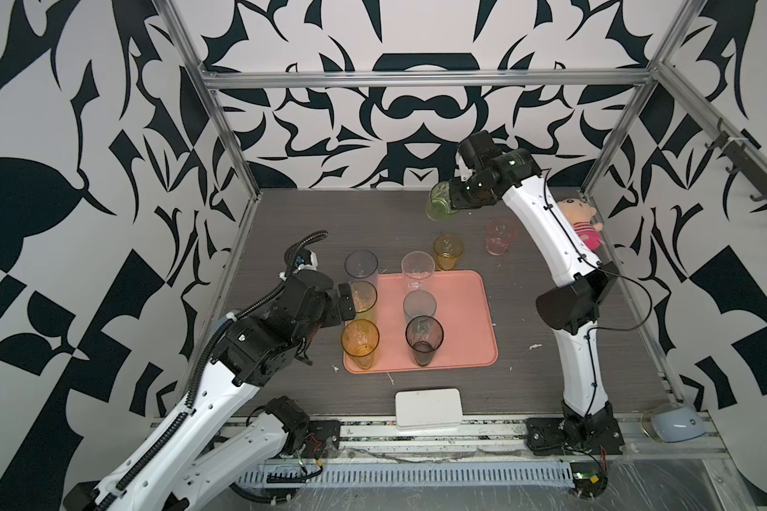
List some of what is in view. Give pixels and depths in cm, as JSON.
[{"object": "teal glass", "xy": [418, 302], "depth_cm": 84.7}, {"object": "pink tray", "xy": [463, 303], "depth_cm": 100.2}, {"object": "blue-purple glass", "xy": [360, 264], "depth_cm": 88.0}, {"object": "dark grey glass", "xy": [424, 335], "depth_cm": 85.3}, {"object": "clear tall glass", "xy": [418, 267], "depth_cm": 92.0}, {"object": "white cable duct", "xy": [458, 473], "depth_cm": 71.8}]
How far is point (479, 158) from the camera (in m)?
0.655
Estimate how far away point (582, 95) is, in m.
1.024
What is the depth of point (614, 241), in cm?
115.6
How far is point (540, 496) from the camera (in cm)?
69.6
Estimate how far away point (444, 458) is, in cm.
73.4
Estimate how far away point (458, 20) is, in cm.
85.8
